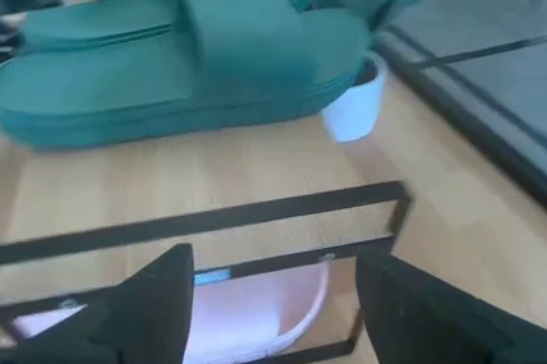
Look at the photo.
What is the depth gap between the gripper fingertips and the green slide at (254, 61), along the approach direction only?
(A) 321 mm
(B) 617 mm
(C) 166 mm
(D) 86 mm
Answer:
(C)
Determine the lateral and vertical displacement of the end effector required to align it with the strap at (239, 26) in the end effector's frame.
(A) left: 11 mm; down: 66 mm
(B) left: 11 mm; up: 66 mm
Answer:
(B)
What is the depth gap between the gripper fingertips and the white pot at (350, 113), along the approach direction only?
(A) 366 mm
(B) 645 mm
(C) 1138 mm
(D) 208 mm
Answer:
(A)
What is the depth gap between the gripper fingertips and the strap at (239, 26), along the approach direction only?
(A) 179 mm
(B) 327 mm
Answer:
(A)
